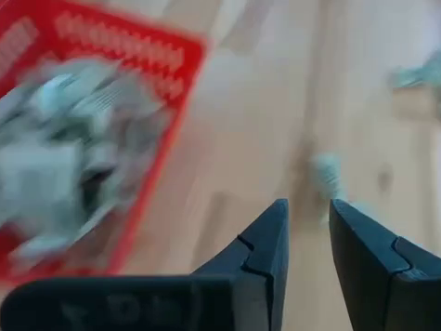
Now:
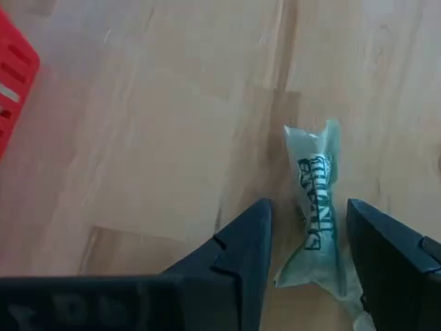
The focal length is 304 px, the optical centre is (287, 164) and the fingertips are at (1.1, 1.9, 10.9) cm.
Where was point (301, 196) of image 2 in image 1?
[323, 184]
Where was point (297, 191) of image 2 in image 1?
[320, 182]
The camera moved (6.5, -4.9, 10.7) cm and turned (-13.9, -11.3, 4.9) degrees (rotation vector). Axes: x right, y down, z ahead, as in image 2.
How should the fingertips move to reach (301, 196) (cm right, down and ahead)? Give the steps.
Match in image 1: (323, 184)
Lens distortion: small
With the camera's turn undone = (323, 184) rotated by (13.9, 11.3, -4.9) degrees = (386, 103)
Disparity in y = 103 - 196 = -93 px
Pixels from centre = 103 - 164 = -61 px
Depth = (focal length * move down - pixels from centre * move ahead) / disparity = (304 * (-4.9) - (-61) * 10.7) / (-93) = (-1489.6 - (-652.7)) / (-93) = -836.9 / (-93) = 9.0 cm
Right of the camera = (x - centre x) * depth / focal length = (301 - 287) * 9.0 / 304 = 0.4 cm
Down from the camera = (y - centre y) * depth / focal length = (196 - 164) * 9.0 / 304 = 0.9 cm
From the fingertips = (right, down, depth) - fingertips = (0.4, 0.9, 9.0) - (1.1, 1.9, 10.9) = (-0.7, -1.0, -1.9) cm
Between the fingers? maybe
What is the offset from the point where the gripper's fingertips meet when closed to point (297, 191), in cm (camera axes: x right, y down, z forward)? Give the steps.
Match in image 1: (320, 182)
Lens distortion: small
With the camera's turn undone = (320, 182) rotated by (13.9, 11.3, -4.9) degrees = (382, 101)
Disparity in y = 101 - 191 = -90 px
Pixels from centre = 101 - 164 = -63 px
Depth = (focal length * move down - pixels from centre * move ahead) / disparity = (304 * (-4.9) - (-63) * 10.7) / (-90) = (-1489.6 - (-674.1)) / (-90) = -815.5 / (-90) = 9.1 cm
Right of the camera = (x - centre x) * depth / focal length = (297 - 287) * 9.1 / 304 = 0.3 cm
Down from the camera = (y - centre y) * depth / focal length = (191 - 164) * 9.1 / 304 = 0.8 cm
From the fingertips = (right, down, depth) - fingertips = (0.3, 0.8, 9.1) - (1.1, 1.9, 10.9) = (-0.8, -1.1, -1.8) cm
Between the fingers? maybe
